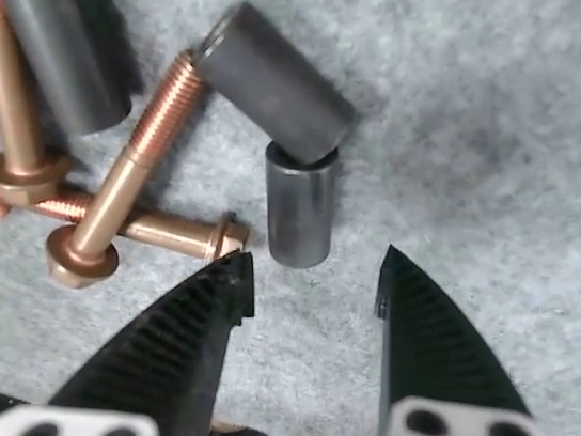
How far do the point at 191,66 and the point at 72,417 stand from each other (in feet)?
0.236

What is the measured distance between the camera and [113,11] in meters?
0.106

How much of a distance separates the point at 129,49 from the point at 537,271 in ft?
0.426

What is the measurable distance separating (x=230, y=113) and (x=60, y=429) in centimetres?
7.7

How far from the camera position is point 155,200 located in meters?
0.144

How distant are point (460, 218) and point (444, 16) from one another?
2.27 inches

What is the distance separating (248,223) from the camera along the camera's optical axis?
0.147 metres

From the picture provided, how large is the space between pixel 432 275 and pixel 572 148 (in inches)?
2.14

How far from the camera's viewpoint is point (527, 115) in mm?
114

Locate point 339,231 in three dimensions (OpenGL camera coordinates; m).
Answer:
(0.014, -0.004, -0.145)

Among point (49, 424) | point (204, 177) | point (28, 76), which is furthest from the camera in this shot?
point (204, 177)

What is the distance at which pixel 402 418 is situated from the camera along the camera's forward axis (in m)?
0.078

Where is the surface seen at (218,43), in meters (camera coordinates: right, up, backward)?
(-0.014, 0.034, -0.094)

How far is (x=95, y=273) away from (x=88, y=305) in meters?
0.053

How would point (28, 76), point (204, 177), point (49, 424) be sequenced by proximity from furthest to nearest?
point (204, 177)
point (28, 76)
point (49, 424)

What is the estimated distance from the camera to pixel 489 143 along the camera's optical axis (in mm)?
120

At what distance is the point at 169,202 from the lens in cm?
14.4

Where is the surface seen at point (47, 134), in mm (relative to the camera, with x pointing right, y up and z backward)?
(-67, 23, -132)

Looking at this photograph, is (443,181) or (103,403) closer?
(103,403)

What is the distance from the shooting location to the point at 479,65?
10.7 centimetres

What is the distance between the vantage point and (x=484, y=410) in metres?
0.079

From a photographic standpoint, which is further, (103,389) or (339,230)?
(339,230)

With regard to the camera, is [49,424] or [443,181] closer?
[49,424]
